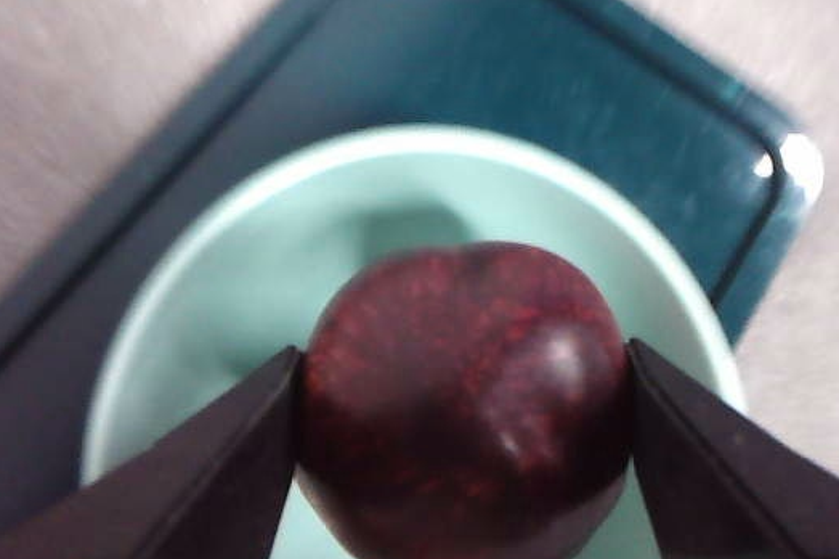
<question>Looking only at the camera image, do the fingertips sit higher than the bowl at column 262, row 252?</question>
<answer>No</answer>
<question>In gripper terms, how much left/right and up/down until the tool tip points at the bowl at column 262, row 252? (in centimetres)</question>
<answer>4.5 centimetres to the left and 0.3 centimetres up</answer>
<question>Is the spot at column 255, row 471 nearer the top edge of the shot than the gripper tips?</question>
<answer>No</answer>
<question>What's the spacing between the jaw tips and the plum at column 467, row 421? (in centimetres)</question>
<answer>Roughly 2.9 centimetres</answer>
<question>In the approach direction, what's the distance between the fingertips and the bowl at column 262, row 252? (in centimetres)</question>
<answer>Roughly 3.8 centimetres</answer>
